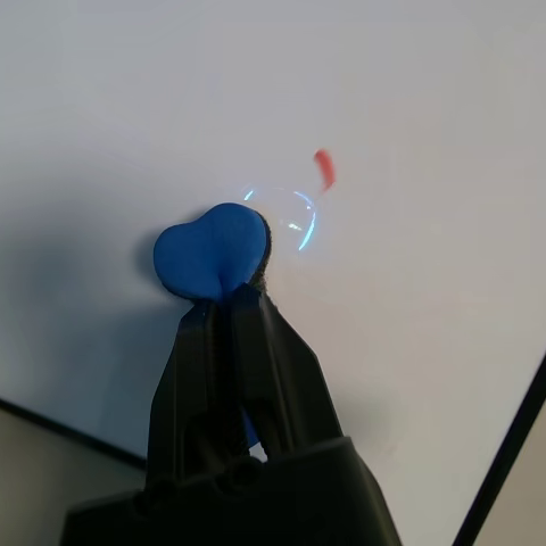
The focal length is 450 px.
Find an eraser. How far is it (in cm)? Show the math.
Pixel: (208, 250)
Opposite edges: (160, 280), (268, 229)
Size in the image = sqrt((268 - 160)^2 + (280 - 229)^2) = 119 px
True size: about 3.5 cm
Depth = focal length * true size / size in the image = 450 * 3.5 / 119 = 13.2 cm
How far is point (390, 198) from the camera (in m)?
0.153
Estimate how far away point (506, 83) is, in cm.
14.4
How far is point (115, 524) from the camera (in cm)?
6.6
